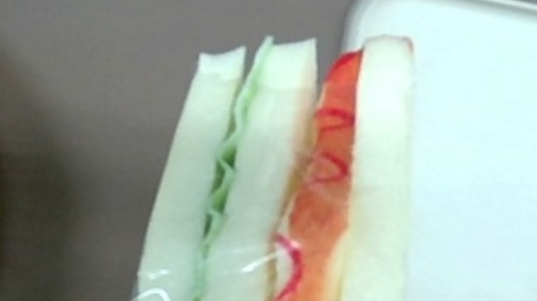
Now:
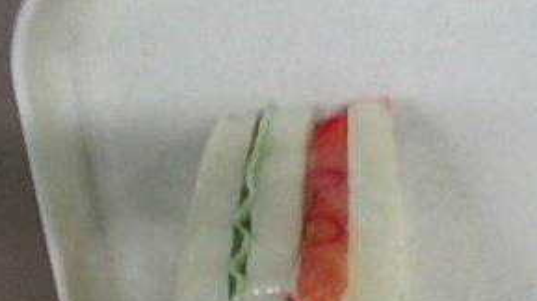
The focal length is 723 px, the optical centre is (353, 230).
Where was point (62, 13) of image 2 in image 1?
[371, 1]
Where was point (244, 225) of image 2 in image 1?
moved
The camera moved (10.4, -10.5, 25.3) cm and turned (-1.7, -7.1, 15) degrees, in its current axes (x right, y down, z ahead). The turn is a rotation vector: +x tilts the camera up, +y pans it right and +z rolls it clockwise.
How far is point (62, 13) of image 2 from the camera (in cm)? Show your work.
In image 1: (371, 1)
Lens distortion: small
With the camera's turn undone = (371, 1) rotated by (1.7, 7.1, -15) degrees = (397, -33)
Shift in x = 397 - 62 = 335 px
Pixels from centre = 397 - 353 = 44 px
Depth = (focal length · move right - pixels from centre · move ahead) / shift = (723 · 10.4 - 44 · 25.3) / 335 = (7519.2 - 1113.2) / 335 = 6406 / 335 = 19.1 cm
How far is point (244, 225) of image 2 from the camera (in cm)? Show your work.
In image 1: it moved, so can't triangulate
Depth ≈ 14.1 cm
